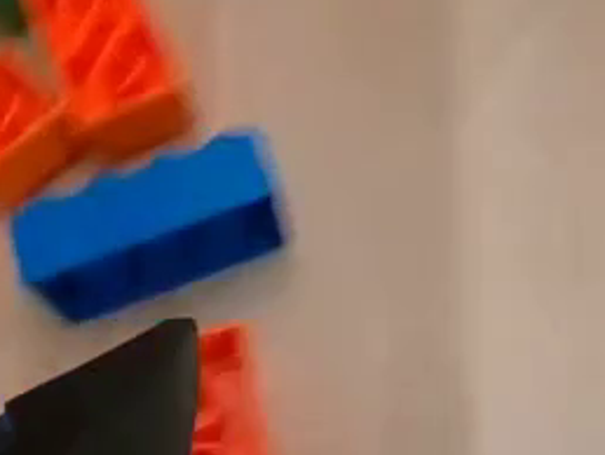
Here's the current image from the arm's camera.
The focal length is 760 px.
**Question:** Is more or less of the blue block at column 151, row 226 found on the photo's right half than on its left half?
**Answer:** less

**Question:** If I poke the blue block at column 151, row 226 on its left side, will it slide toward the centre of the photo?
**Answer:** yes

